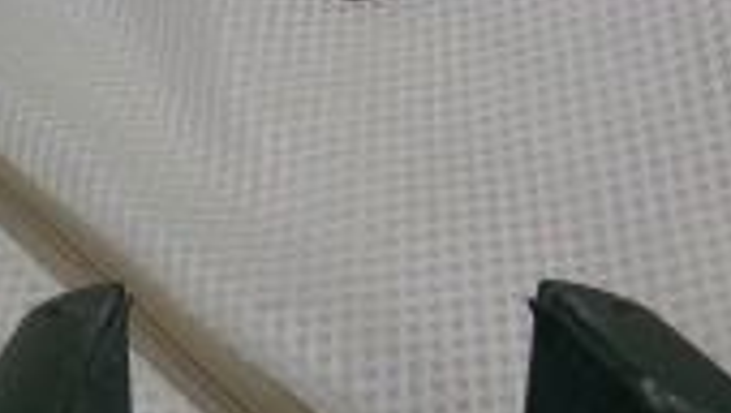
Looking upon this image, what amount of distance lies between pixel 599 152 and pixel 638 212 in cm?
1.6

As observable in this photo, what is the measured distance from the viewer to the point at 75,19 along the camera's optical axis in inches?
9.29

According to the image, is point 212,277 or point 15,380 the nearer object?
point 15,380

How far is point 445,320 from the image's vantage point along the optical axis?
173 millimetres

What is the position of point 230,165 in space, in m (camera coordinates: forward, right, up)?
(0.200, -0.029, 0.008)

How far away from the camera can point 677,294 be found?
0.564ft

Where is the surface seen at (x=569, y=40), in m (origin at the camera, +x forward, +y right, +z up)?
(0.210, 0.043, 0.034)

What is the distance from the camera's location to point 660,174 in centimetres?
18.7

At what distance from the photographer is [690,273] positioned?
6.86 inches

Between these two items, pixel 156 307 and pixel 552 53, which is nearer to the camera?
pixel 156 307

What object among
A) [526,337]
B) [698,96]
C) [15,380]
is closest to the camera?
[15,380]

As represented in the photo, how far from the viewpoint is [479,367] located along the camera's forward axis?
16.7cm

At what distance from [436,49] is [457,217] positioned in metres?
0.04

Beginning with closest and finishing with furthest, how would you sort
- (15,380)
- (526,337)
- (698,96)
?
1. (15,380)
2. (526,337)
3. (698,96)

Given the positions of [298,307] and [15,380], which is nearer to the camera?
[15,380]

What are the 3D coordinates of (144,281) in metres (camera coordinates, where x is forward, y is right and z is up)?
(0.183, -0.044, -0.015)

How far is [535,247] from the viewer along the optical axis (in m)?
0.18

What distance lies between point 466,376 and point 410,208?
0.04 metres

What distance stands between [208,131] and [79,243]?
0.04m

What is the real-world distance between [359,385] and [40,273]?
71 millimetres

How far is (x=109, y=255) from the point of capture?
0.614 ft

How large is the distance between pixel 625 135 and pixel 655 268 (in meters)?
0.03

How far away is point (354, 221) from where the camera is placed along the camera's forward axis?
0.617 feet
